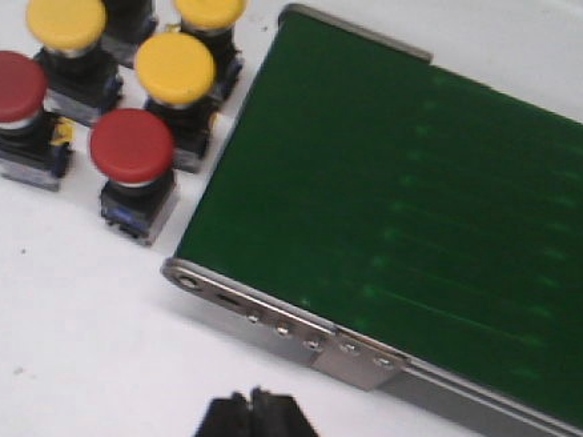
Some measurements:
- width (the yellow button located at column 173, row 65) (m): 0.038
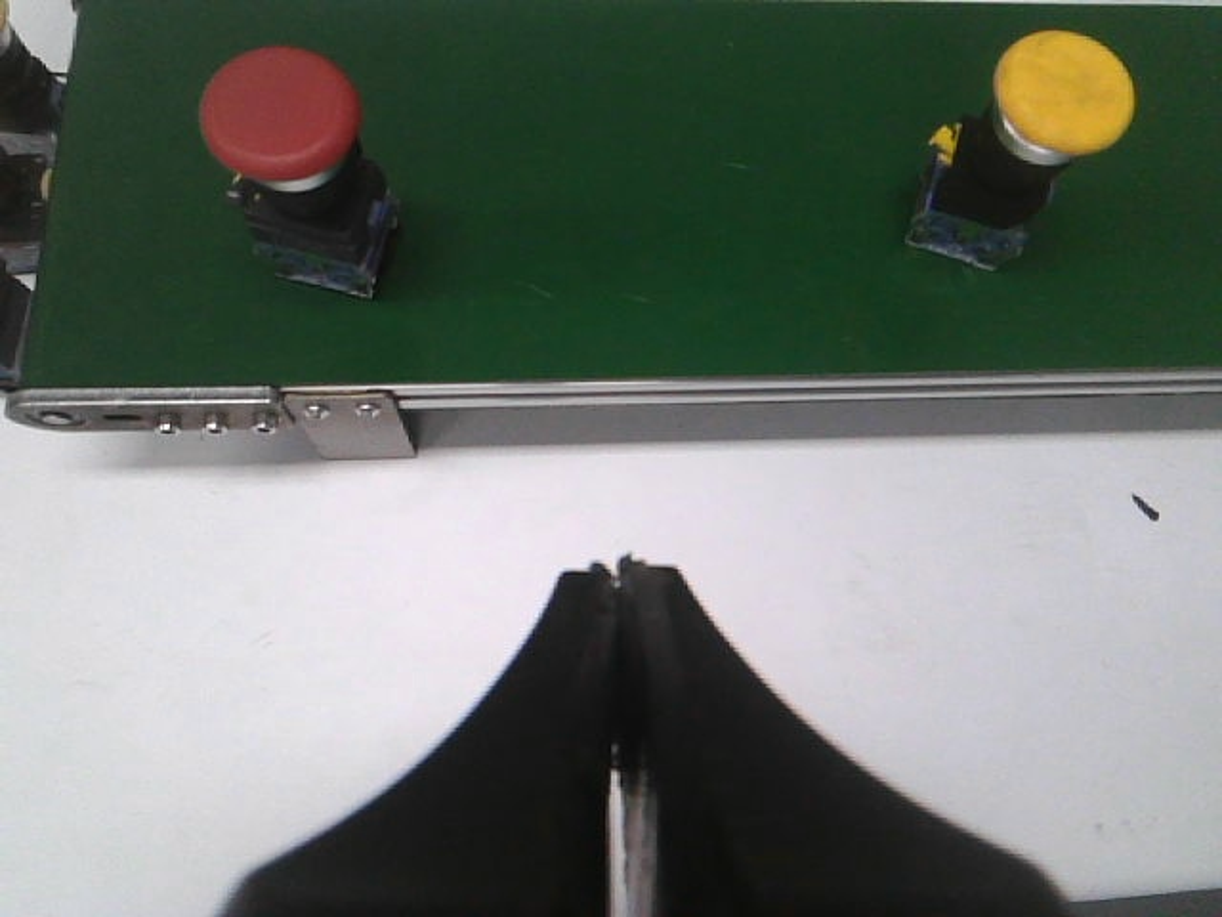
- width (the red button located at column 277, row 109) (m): 0.039
